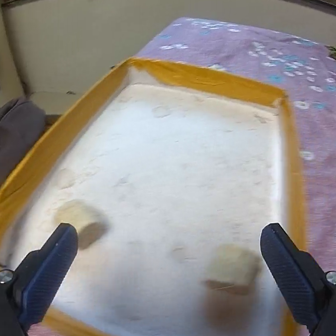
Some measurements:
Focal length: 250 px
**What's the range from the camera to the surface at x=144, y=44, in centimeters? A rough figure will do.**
135

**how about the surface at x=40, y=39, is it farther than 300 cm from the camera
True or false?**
False

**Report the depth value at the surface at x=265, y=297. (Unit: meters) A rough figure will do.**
0.16

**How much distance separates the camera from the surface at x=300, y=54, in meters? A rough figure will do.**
0.49

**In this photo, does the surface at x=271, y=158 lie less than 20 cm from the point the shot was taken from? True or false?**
False

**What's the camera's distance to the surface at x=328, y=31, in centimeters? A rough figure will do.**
98

